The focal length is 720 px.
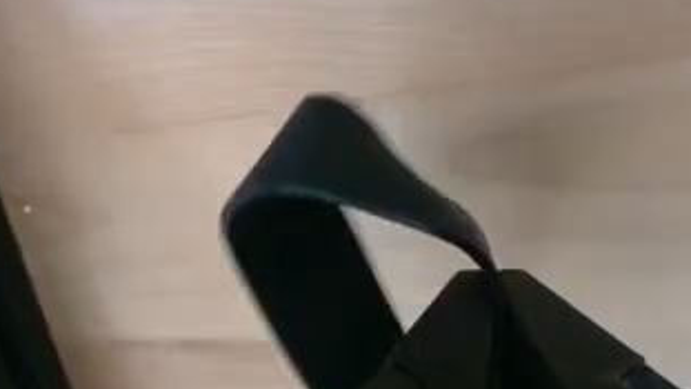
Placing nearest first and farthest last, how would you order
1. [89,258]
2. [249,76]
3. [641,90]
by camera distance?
[641,90], [249,76], [89,258]

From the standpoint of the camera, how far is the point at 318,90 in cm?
13.3

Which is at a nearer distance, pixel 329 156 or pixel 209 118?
pixel 329 156

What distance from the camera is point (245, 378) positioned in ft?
0.542

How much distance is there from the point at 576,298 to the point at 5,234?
0.428ft

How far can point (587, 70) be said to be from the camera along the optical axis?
113 mm

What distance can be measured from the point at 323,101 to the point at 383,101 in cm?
1.1

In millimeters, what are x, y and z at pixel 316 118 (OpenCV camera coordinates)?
(-5, -13, 126)

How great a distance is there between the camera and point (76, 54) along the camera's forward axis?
15.1cm

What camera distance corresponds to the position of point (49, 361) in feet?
0.609

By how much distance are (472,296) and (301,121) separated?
0.161ft

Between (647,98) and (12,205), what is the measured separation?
5.56 inches

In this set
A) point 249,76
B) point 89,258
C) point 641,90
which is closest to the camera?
point 641,90

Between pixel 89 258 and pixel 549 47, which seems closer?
pixel 549 47

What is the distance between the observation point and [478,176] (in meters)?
0.127

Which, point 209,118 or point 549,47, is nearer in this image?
point 549,47

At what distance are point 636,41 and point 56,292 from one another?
14.2cm

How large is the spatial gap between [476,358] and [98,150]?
10.9 cm

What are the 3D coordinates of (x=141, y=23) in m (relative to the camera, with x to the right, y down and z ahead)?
(-0.039, -0.033, 0.143)

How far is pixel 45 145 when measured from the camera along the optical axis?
16.3 cm

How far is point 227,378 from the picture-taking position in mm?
167

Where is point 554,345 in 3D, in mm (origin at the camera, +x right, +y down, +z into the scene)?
(23, 17, 77)

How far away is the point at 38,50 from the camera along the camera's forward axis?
0.155m
